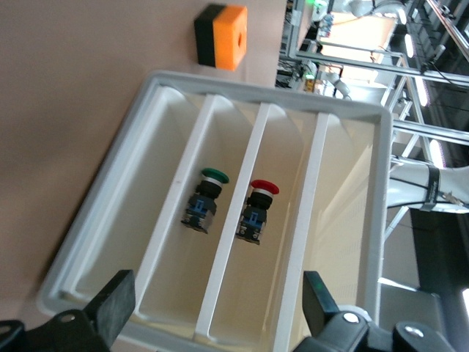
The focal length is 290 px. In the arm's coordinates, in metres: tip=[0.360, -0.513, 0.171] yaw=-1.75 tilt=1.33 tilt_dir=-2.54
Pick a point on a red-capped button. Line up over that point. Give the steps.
Red-capped button: pixel (256, 210)
Spot straight below the gripper: left of the picture
Offset right in the picture ≈ 0.147 m
Offset up in the picture ≈ -0.129 m
Picture right, in the arm's axes = (cos(yaw), sin(yaw)) = (cos(-1.75), sin(-1.75)) = (-0.178, -0.984)
Picture up, in the arm's axes = (-sin(yaw), cos(yaw)) = (0.984, -0.178)
Move = offset right · picture right + offset up · picture up = 0.147 · (-0.178, -0.984) + (-0.129) · (0.984, -0.178) = (-0.153, -0.122) m
Target = tip + move = (0.360, -0.513) + (-0.153, -0.122) = (0.207, -0.635) m
Length of the move = √((-0.153)² + (-0.122)²) = 0.196 m
Lined up before moving (within 0.02 m)? 0.196 ≥ 0.02, so no
